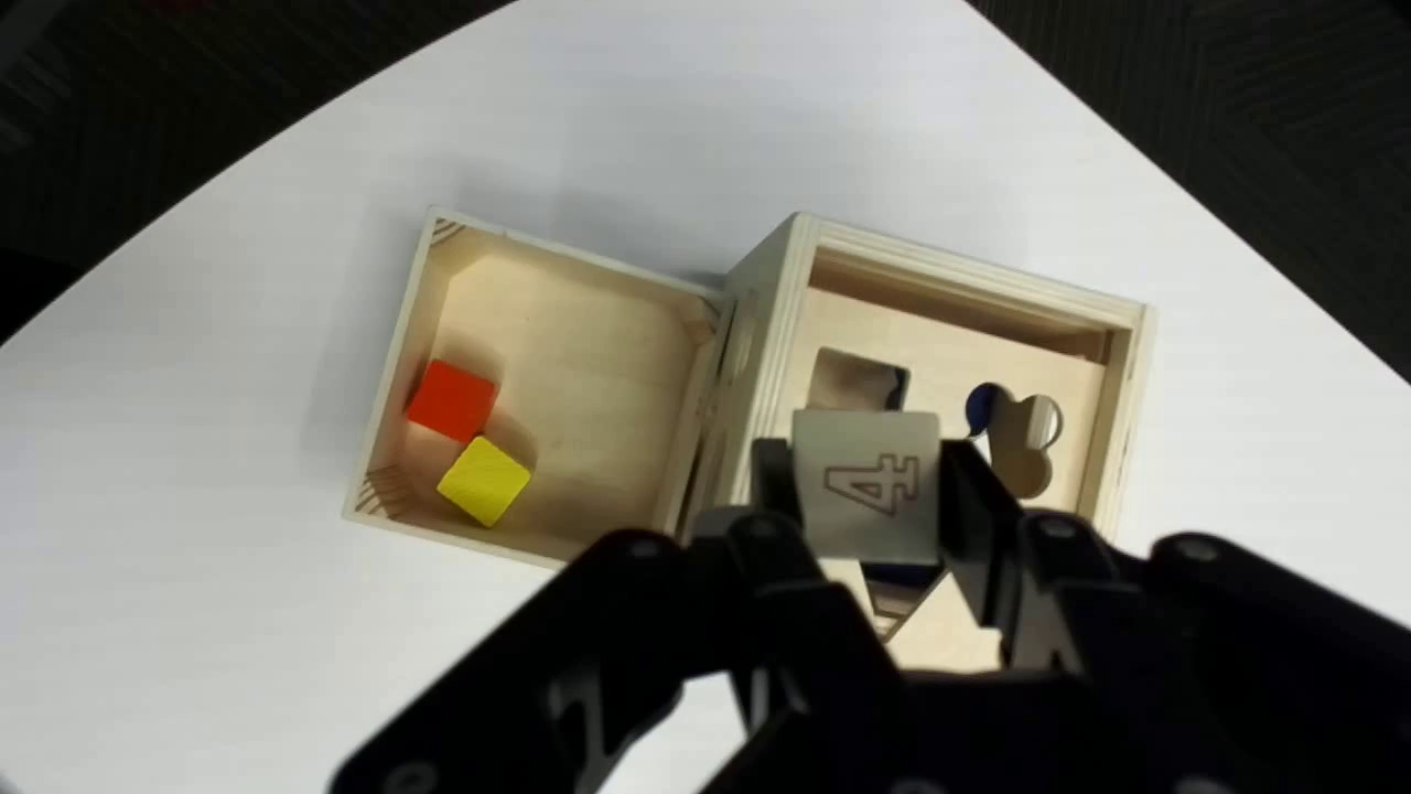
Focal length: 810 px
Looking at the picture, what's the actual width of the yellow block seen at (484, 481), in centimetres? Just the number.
3.1

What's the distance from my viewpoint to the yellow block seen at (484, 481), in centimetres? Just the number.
36.1

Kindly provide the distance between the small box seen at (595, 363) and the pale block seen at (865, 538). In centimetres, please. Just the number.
25.8

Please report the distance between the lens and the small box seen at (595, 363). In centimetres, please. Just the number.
40.0

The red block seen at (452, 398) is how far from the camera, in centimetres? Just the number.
35.9

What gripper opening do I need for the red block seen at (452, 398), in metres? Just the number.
0.033

